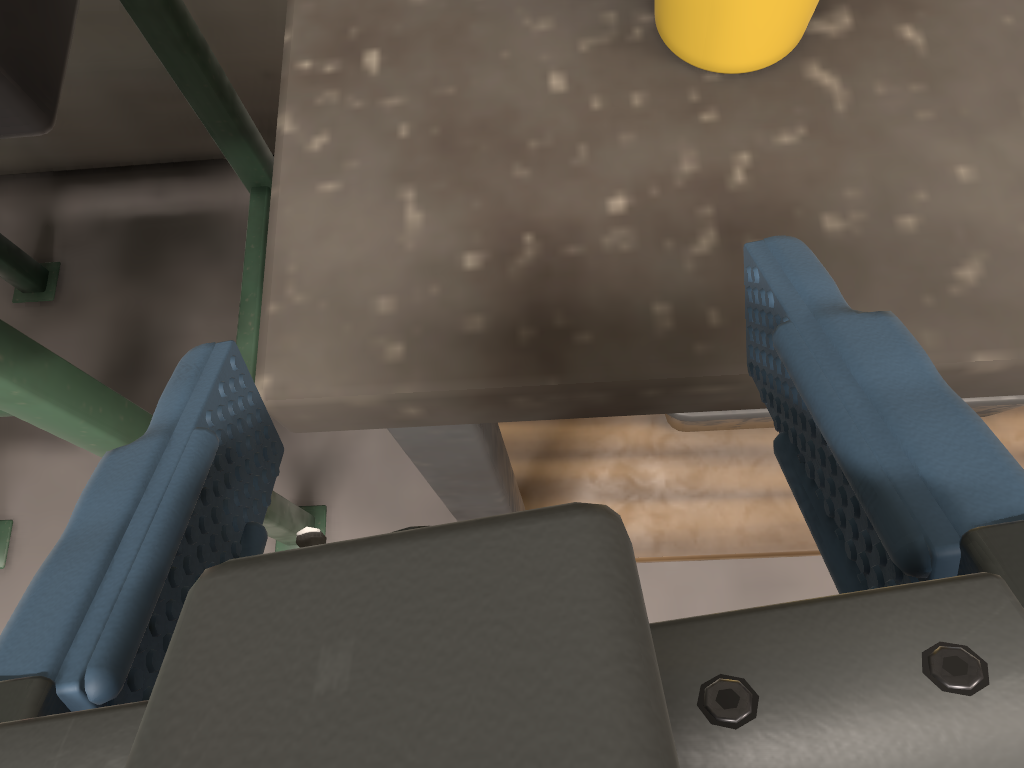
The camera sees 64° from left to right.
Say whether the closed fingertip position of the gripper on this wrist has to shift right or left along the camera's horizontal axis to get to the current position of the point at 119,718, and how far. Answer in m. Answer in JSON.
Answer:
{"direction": "left", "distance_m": 0.033}

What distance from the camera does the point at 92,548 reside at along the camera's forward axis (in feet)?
0.36

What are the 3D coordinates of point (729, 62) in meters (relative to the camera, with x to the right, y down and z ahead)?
(0.080, -0.118, 0.300)

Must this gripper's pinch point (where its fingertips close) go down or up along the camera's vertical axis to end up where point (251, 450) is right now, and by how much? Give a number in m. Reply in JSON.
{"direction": "down", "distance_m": 0.018}

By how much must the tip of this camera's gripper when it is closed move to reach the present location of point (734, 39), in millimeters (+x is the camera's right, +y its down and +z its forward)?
(81, -115, 129)

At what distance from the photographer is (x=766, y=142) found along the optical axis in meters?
0.30

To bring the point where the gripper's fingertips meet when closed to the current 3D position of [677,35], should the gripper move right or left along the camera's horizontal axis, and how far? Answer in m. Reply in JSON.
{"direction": "right", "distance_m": 0.064}

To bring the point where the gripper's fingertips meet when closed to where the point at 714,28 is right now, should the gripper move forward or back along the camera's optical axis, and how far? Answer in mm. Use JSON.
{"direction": "forward", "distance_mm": 127}

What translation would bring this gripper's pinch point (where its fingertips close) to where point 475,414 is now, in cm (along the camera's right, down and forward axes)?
(-1.0, 1.7, 13.6)

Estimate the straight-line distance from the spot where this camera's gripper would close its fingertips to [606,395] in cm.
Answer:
12.6

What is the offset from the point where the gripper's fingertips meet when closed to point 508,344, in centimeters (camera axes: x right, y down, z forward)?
(0.2, -0.7, 11.8)

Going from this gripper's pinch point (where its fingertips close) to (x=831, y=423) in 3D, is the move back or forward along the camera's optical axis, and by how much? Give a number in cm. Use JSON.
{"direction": "back", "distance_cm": 5.3}

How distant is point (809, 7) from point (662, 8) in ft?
0.17

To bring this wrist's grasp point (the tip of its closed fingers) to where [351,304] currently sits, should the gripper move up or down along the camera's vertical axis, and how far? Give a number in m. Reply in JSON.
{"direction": "up", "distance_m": 0.022}

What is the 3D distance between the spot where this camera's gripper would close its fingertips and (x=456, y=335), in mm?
122

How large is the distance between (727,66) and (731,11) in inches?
1.13

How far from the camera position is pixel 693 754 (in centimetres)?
6.3

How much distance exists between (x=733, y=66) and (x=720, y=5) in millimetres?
32

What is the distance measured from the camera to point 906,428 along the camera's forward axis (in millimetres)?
99

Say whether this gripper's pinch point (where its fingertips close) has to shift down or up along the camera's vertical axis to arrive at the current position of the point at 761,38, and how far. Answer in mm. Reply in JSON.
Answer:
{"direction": "up", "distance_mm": 115}
